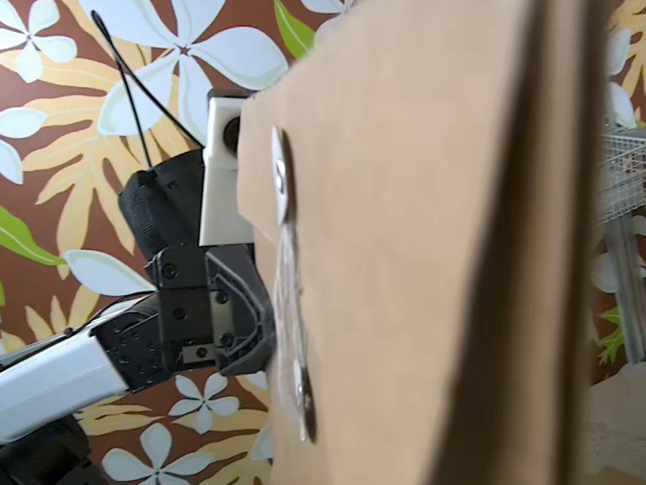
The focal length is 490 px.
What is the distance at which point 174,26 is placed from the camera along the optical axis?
73.2 centimetres

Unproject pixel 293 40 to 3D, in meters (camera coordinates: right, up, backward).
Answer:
(-0.032, 0.262, -0.750)

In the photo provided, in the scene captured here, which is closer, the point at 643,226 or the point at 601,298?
the point at 643,226

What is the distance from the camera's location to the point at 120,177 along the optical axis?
0.74 metres

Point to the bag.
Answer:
(398, 246)

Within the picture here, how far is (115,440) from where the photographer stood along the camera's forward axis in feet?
2.57

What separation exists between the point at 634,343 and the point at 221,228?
0.89m

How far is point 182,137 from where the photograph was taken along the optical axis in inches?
29.39

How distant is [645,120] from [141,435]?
90.4 centimetres

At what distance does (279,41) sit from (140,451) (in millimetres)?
605

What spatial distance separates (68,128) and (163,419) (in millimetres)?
401

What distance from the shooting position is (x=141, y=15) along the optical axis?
726mm

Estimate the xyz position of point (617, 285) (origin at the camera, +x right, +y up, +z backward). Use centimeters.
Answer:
(56.4, -7.5, -85.4)

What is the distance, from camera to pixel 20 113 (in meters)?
0.72

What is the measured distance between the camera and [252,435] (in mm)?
809

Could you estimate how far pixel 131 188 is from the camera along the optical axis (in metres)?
0.37
